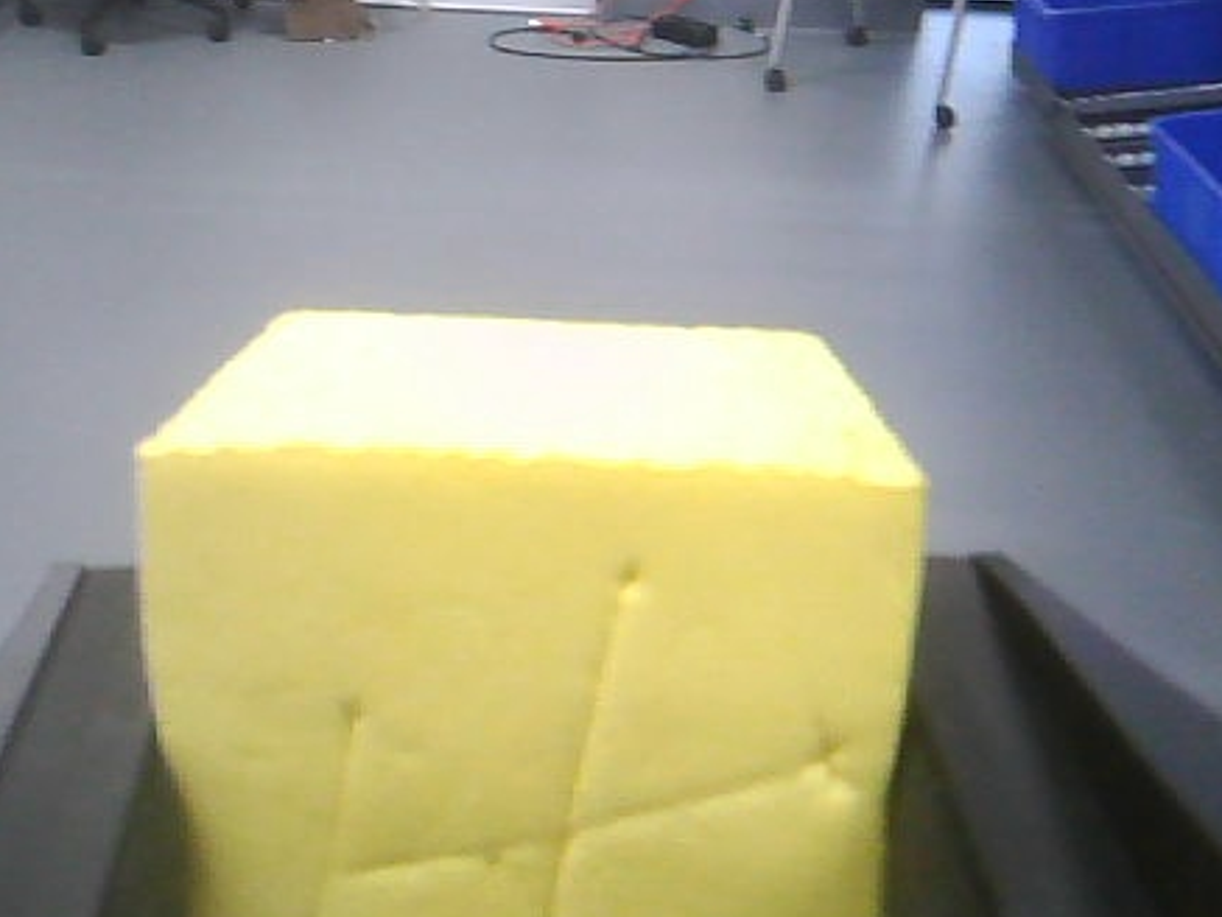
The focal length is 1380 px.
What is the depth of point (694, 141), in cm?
305.8
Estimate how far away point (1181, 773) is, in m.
0.078
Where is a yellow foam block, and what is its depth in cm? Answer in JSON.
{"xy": [529, 675], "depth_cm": 8.7}
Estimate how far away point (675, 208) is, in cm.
271.6
